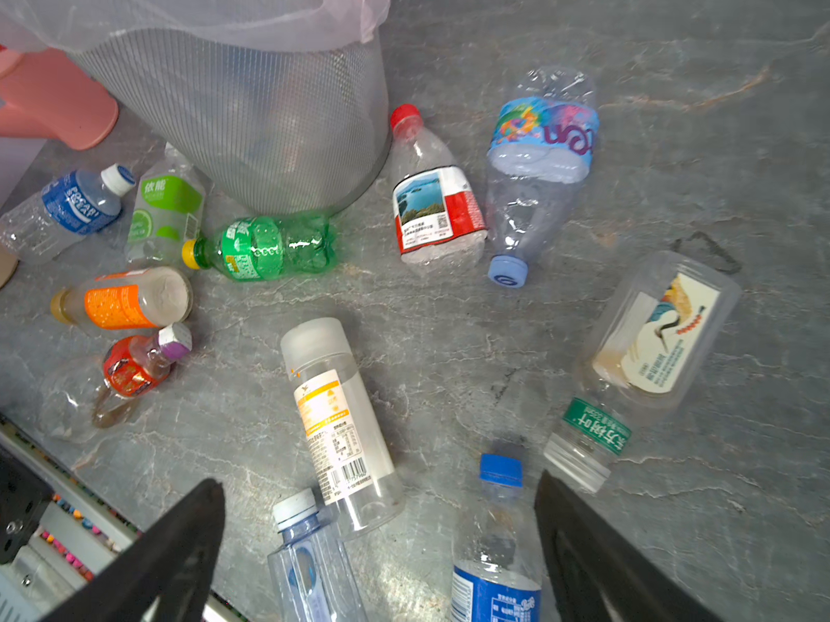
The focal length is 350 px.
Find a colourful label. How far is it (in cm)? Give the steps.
Pixel: (538, 121)
Edges: (498, 118), (595, 137)
Size in pixels = sqrt((595 - 498)^2 + (137 - 118)^2) = 99 px
Actual size: about 8.5 cm
Distance from the camera = focal length * actual size / size in pixels = 350 * 8.5 / 99 = 30.1 cm
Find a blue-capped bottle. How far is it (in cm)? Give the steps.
Pixel: (78, 203)
Edges: (6, 247), (130, 172)
Size in pixels = sqrt((130 - 6)^2 + (247 - 172)^2) = 145 px
Actual size: about 16.8 cm
Distance from the camera = focal length * actual size / size in pixels = 350 * 16.8 / 145 = 40.6 cm
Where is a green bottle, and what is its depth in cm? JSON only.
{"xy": [265, 248], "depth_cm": 33.0}
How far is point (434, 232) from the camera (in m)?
0.316
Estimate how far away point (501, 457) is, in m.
0.257
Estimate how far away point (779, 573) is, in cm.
22.9
